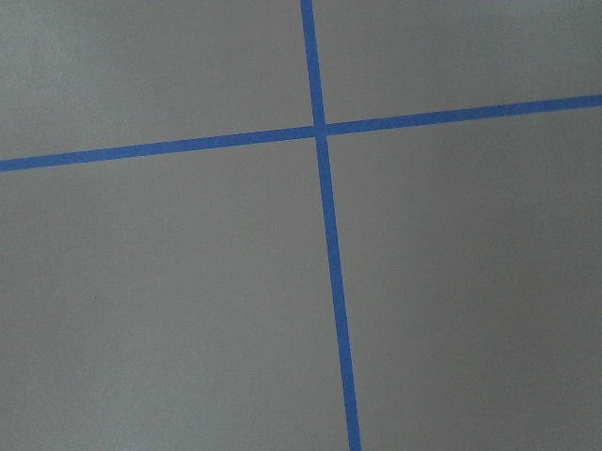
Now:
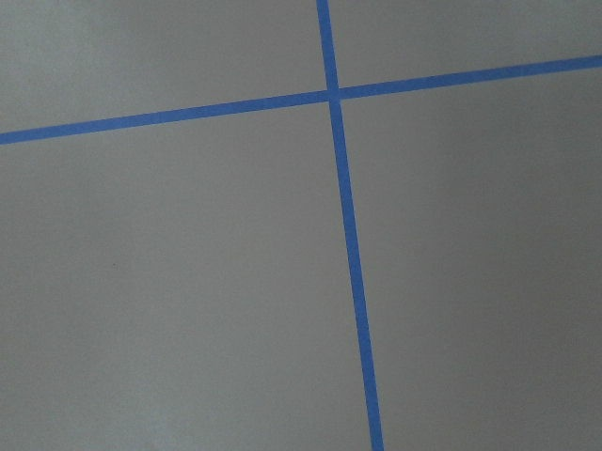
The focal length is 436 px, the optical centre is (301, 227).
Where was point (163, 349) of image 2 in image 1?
[145, 384]
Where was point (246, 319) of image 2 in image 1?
[230, 354]
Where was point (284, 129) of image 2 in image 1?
[270, 163]
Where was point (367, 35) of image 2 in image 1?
[353, 72]
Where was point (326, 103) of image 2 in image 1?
[312, 139]
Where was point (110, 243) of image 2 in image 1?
[92, 276]
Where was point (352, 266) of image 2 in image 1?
[336, 301]
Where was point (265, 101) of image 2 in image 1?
[252, 136]
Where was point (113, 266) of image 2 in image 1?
[95, 299]
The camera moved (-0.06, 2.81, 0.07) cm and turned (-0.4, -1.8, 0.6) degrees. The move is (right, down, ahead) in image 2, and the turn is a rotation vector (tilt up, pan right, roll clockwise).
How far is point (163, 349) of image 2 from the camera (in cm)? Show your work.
Same point in image 1: (145, 384)
Lens distortion: small
With the camera's turn undone = (145, 384) rotated by (0.4, 1.8, -0.6) degrees = (162, 380)
Shift in y = 380 − 349 = 31 px
Pixels from centre = 380 − 227 = 153 px
Depth = (focal length × move down − pixels from centre × move ahead) / shift = (436 × 2.81 − 153 × 0.07) / 31 = (1225.16 − 10.71) / 31 = 1214.45 / 31 = 39.2 cm
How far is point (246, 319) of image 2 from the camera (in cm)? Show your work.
Same point in image 1: (230, 354)
Lens distortion: small
With the camera's turn undone = (230, 354) rotated by (0.4, 1.8, -0.6) degrees = (245, 351)
Shift in y = 351 − 319 = 32 px
Pixels from centre = 351 − 227 = 124 px
Depth = (focal length × move down − pixels from centre × move ahead) / shift = (436 × 2.81 − 124 × 0.07) / 32 = (1225.16 − 8.68) / 32 = 1216.48 / 32 = 38.0 cm
